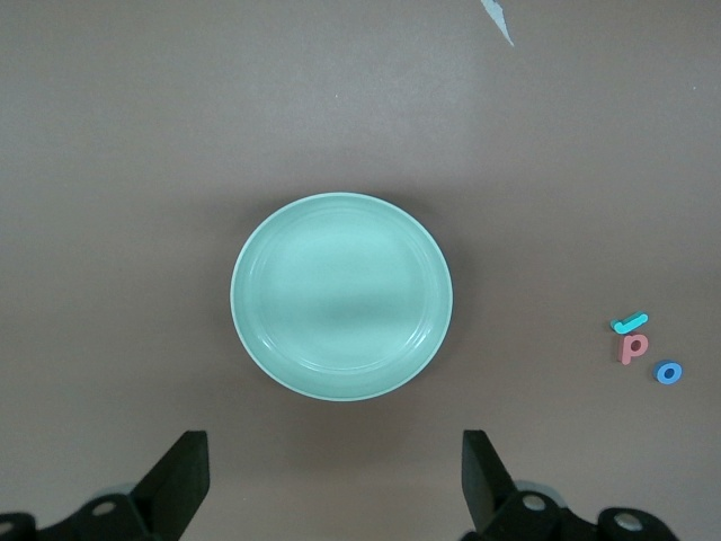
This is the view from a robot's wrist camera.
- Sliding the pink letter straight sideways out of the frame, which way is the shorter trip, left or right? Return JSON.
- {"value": "right"}
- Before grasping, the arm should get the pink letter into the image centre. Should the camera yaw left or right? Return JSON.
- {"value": "right"}
